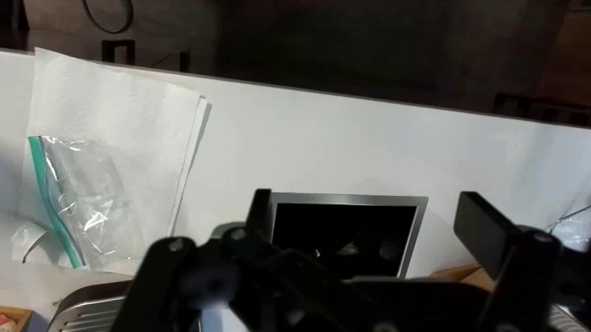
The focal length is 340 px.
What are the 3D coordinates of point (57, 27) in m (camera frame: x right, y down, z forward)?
(-0.727, -0.424, 1.061)

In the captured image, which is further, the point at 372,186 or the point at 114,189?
the point at 372,186

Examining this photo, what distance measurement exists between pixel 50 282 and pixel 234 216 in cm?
26.4

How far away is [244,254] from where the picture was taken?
105mm

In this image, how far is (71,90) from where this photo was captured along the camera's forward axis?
40.5 cm

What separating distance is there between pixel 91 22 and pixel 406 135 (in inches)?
41.44

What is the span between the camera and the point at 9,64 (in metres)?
0.383

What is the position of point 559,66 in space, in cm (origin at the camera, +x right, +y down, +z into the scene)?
(110.9, -42.0, 143.8)

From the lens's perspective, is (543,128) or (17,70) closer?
(17,70)

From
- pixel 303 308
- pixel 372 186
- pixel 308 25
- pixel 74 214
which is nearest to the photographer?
pixel 303 308

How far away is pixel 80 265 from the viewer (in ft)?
1.515

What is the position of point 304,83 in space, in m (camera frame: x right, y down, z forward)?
(0.035, -0.314, 1.300)

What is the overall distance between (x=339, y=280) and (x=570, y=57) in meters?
1.782

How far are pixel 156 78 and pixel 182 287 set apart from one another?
38.4cm

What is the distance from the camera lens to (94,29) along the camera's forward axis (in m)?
1.088

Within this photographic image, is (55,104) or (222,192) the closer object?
(55,104)

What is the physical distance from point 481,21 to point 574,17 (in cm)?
41.2

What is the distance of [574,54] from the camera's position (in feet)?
4.552

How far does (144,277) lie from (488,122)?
603mm

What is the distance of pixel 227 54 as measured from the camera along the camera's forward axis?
1206 mm

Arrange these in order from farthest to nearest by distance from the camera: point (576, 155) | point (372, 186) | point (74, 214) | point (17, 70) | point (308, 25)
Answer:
point (308, 25) → point (576, 155) → point (372, 186) → point (74, 214) → point (17, 70)

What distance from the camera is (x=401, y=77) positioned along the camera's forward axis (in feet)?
4.504

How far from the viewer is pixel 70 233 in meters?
0.441
